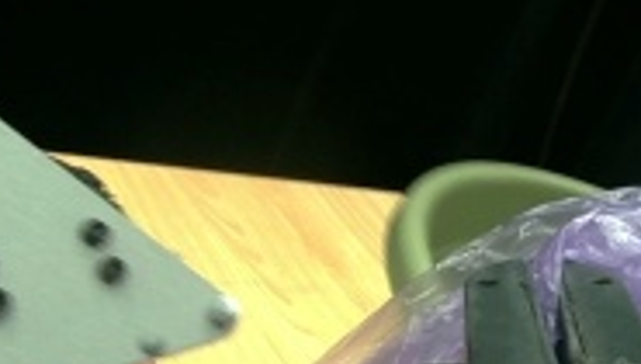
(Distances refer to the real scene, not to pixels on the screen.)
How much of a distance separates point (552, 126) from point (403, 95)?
0.332 metres

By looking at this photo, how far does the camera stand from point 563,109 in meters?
1.597

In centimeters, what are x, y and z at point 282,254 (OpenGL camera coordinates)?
(-2.5, -5.4, -56.4)

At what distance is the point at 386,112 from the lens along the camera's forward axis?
1667 millimetres

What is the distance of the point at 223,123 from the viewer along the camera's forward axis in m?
1.593

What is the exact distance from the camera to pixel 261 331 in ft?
1.551

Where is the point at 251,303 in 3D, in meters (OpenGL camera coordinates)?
(-0.042, -0.078, -0.494)

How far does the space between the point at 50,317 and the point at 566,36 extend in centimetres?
153.4

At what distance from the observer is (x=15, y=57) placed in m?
1.419

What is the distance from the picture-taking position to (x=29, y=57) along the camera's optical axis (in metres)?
1.425

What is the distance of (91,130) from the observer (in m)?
1.518

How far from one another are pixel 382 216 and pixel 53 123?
97.3cm

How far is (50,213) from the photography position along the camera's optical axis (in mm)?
148

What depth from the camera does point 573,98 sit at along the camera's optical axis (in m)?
1.592

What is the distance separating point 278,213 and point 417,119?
1.098 metres

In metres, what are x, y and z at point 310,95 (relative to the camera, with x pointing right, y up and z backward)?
(-0.012, 0.176, -1.617)

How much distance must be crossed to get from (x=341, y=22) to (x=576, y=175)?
0.611 meters
